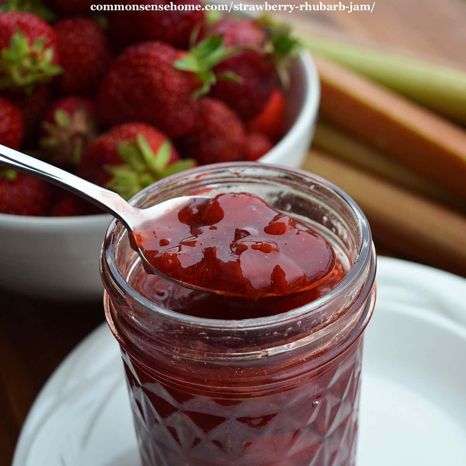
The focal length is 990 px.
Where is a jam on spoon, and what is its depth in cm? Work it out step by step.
Location: (237, 248)
Endpoints: (133, 234), (334, 261)
Span in pixels = sqrt((334 - 133)^2 + (261 - 234)^2) = 203 px
Physical span: about 4.9 cm
Depth = focal length * physical span / span in pixels = 990 * 4.9 / 203 = 23.9 cm
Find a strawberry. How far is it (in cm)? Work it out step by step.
Location: (159, 84)
Endpoints: (98, 110), (235, 50)
Span in pixels = sqrt((235 - 98)^2 + (110 - 50)^2) = 150 px
Physical span: about 5.3 cm
Depth = focal length * physical span / span in pixels = 990 * 5.3 / 150 = 35.0 cm
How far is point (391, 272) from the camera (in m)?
0.328
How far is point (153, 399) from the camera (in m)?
0.250
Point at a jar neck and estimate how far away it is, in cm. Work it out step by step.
Location: (261, 331)
Endpoints: (106, 307), (372, 251)
Span in pixels = sqrt((372 - 106)^2 + (307 - 251)^2) = 272 px
Physical span: about 6.5 cm
Depth = focal length * physical span / span in pixels = 990 * 6.5 / 272 = 23.7 cm
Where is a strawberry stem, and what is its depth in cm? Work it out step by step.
Location: (142, 166)
Endpoints: (105, 185), (191, 159)
Span in pixels = sqrt((191 - 105)^2 + (185 - 159)^2) = 90 px
Physical span: about 2.9 cm
Depth = focal length * physical span / span in pixels = 990 * 2.9 / 90 = 31.9 cm
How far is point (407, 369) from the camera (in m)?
0.304
